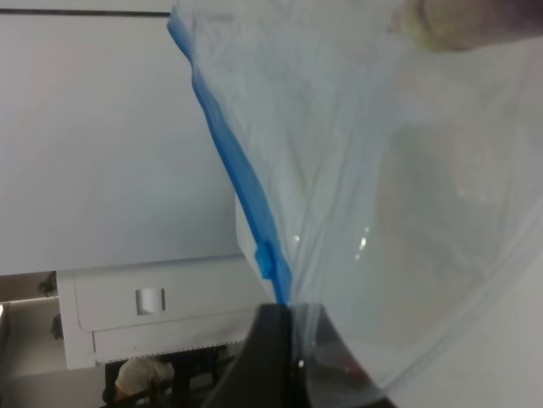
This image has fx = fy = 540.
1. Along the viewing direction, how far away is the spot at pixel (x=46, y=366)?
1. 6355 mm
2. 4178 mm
2
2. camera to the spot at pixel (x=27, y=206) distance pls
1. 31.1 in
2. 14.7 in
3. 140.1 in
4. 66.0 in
1
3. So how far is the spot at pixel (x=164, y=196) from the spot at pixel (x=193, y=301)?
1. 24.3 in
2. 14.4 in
1
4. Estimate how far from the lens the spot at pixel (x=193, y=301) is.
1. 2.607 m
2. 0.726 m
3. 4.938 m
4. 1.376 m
4
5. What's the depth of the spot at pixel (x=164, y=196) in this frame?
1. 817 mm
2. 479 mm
1
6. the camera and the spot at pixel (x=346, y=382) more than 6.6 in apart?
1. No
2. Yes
1
